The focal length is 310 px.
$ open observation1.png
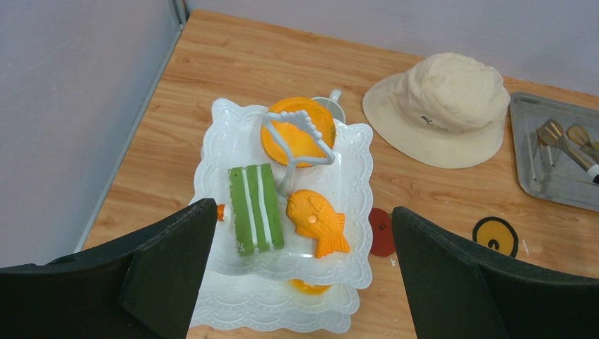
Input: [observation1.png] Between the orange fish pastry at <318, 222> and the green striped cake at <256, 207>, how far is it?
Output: 5.0 cm
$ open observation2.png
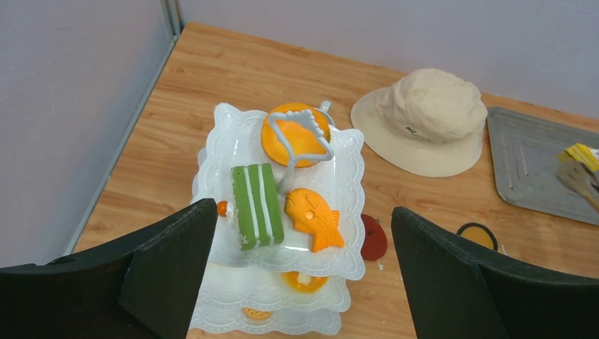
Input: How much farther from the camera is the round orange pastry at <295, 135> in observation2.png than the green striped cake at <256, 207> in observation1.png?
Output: 5.0 cm
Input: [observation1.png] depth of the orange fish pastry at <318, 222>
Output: 23.7 cm
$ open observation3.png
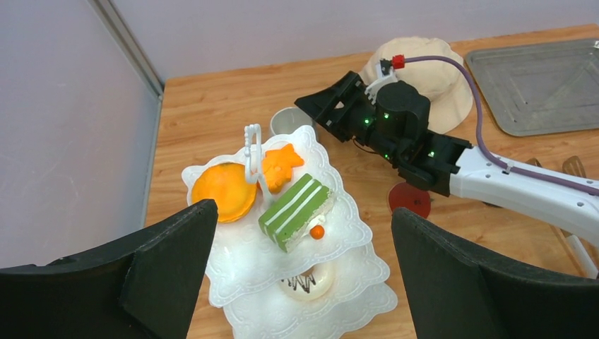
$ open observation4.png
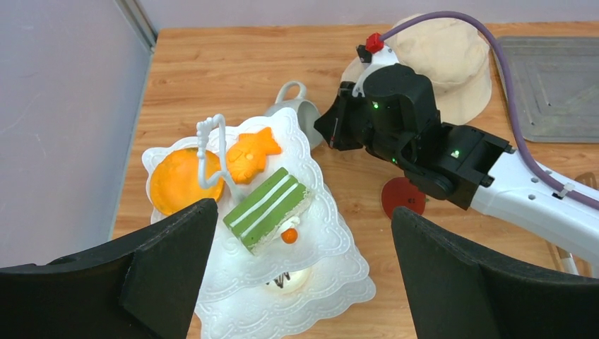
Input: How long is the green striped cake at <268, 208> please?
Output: 6.7 cm
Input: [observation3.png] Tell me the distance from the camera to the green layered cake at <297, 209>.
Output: 26.0 cm
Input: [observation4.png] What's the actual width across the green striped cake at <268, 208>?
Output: 3.4 cm
